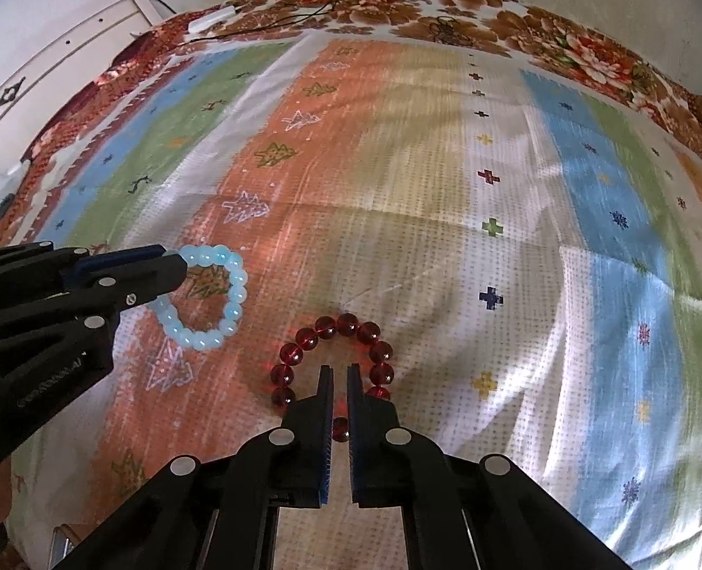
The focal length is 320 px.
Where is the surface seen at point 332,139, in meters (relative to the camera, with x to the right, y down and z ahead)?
(-0.017, -0.136, 0.273)

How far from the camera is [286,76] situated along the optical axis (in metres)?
0.358

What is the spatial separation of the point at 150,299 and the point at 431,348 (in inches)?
5.75

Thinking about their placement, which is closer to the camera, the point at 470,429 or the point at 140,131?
the point at 470,429

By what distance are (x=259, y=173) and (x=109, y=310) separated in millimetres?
204

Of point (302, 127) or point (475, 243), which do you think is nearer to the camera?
point (475, 243)

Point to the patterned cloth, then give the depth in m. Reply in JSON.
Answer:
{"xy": [448, 211], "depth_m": 0.220}

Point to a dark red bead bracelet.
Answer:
(340, 360)

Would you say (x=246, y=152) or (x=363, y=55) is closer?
(x=246, y=152)

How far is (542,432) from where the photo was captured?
142 millimetres

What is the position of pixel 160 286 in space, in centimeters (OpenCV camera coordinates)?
(-8.3, 0.0, 12.0)

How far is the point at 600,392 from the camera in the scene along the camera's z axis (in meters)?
0.147

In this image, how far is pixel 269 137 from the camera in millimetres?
285

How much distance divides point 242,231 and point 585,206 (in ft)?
0.960

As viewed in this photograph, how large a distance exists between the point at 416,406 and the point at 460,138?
9.43 inches

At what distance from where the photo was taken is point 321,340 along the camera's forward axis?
0.180 meters

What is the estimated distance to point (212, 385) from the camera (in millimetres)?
169

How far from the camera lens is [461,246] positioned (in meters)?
0.204

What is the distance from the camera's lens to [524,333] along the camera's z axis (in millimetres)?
170

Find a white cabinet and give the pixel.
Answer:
(63, 52)
